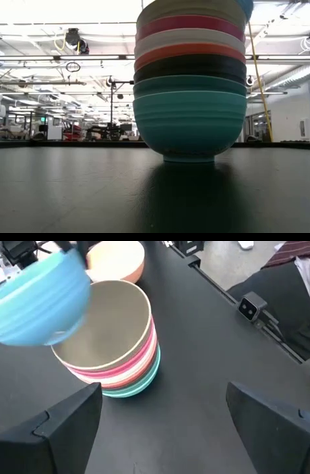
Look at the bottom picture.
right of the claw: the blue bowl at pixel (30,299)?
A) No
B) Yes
A)
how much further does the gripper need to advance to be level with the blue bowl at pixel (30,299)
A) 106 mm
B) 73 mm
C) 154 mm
A)
